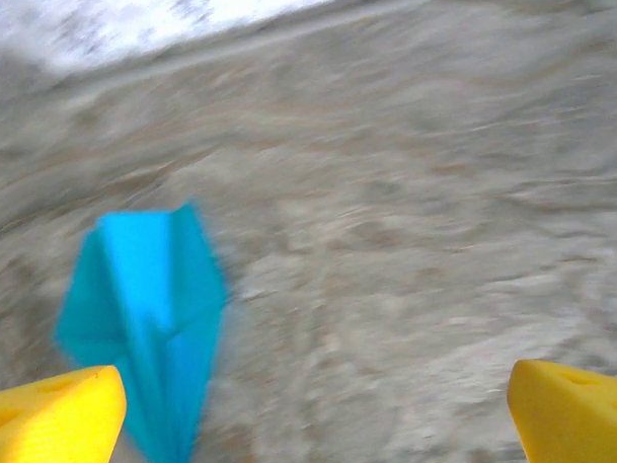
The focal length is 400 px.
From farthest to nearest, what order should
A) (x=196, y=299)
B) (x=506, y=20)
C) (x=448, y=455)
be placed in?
(x=506, y=20) → (x=196, y=299) → (x=448, y=455)

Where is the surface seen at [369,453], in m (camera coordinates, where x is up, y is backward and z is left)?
(-0.145, -0.256, -0.040)

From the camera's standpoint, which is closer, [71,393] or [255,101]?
[71,393]

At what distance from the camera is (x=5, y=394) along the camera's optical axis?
0.078 m

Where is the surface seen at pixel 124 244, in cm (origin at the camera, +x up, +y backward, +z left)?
(-0.9, -27.6, 12.9)

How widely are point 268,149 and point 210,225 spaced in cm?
8.4

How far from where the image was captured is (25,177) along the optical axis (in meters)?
0.371

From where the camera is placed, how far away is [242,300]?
0.303m

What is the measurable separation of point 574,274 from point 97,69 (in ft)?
1.547

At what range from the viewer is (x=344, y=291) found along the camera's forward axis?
0.296 meters

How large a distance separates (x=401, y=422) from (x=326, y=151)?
21.7cm

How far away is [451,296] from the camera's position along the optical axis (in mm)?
284

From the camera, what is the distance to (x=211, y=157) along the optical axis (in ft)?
1.159

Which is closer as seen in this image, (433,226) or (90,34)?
(433,226)

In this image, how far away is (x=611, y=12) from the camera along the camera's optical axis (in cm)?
35.4

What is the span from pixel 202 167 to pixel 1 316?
204 mm

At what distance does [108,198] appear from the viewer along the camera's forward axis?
0.352 meters

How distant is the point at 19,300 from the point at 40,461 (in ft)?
1.065

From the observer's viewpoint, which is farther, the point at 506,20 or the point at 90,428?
the point at 506,20

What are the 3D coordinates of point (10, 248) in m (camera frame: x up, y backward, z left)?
(-0.015, -0.346, 0.261)

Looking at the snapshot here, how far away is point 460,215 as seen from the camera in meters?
0.305

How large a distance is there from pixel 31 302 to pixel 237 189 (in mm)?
193

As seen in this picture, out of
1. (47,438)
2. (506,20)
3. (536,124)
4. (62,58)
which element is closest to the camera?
(47,438)
